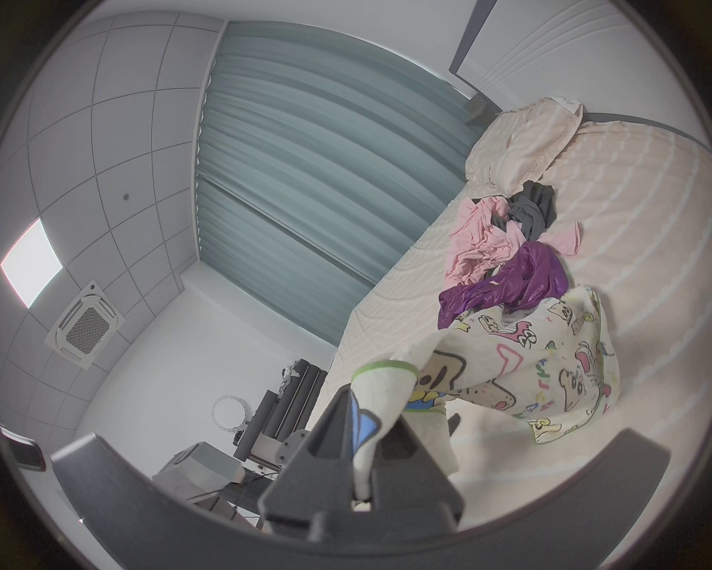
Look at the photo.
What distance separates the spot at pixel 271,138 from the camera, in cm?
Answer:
That's 131.9 centimeters.
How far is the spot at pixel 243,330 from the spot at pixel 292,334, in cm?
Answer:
Just about 81.6 centimeters.
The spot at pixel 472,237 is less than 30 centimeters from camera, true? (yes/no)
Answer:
No
